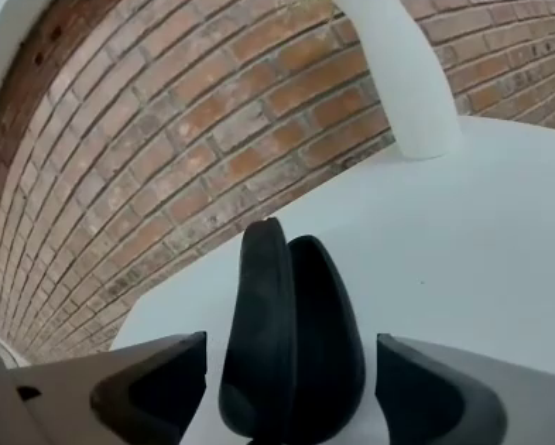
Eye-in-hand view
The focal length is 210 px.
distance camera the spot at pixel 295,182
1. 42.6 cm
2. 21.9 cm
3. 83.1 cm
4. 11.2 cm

1

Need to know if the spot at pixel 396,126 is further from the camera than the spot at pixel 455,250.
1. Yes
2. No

1

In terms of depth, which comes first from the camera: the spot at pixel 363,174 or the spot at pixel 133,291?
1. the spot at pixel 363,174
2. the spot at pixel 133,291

1

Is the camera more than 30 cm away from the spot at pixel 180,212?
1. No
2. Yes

2

